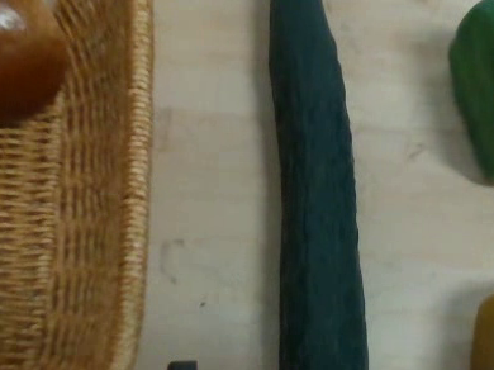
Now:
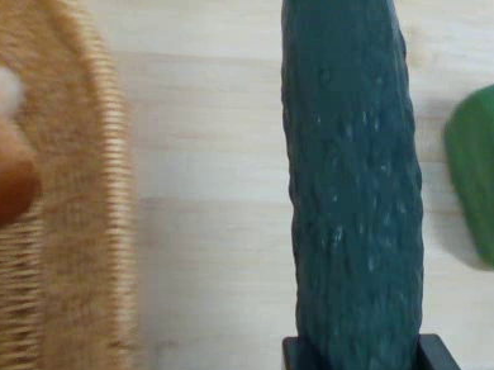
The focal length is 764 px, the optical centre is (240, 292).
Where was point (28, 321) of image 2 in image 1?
[43, 209]
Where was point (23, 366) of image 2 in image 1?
[35, 251]
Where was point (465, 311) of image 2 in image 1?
[467, 223]
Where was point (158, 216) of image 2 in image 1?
[173, 124]
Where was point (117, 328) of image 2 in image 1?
[129, 178]
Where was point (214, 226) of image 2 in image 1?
[226, 136]
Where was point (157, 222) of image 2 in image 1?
[172, 130]
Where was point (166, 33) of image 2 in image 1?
out of view
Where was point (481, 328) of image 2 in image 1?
[483, 241]
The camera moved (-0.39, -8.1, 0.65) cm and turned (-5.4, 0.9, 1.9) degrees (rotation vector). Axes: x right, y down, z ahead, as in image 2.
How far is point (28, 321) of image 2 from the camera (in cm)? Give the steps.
Same point in image 1: (43, 209)
Lens distortion: small
Corrected for the turn = (43, 209) rotated by (5.4, -0.9, -1.9) degrees = (23, 142)
Parallax in y = 142 - 321 = -179 px
Pixels from centre = 142 - 292 = -150 px
Depth = (focal length * move down - pixels from centre * move ahead) / parallax = (764 * (-8.1) - (-150) * 0.65) / (-179) = (-6188.4 - (-97.5)) / (-179) = -6090.9 / (-179) = 34.0 cm
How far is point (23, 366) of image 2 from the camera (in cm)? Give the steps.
Same point in image 1: (35, 251)
Lens distortion: small
Corrected for the turn = (35, 251) rotated by (5.4, -0.9, -1.9) degrees = (18, 185)
Parallax in y = 185 - 366 = -181 px
Pixels from centre = 185 - 292 = -107 px
Depth = (focal length * move down - pixels from centre * move ahead) / parallax = (764 * (-8.1) - (-107) * 0.65) / (-181) = (-6188.4 - (-69.55)) / (-181) = -6118.85 / (-181) = 33.8 cm
